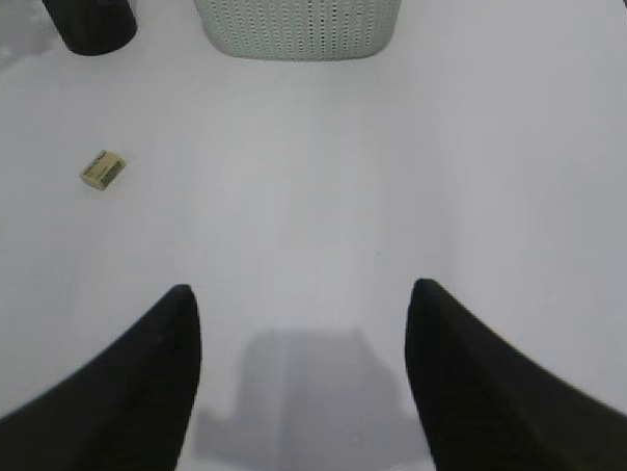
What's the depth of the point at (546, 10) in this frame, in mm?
502 mm

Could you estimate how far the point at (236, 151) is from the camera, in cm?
43.3 cm

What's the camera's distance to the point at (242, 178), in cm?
41.7 cm

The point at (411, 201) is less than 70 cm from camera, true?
yes

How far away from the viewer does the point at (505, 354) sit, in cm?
8.7 cm

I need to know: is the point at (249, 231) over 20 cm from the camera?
yes

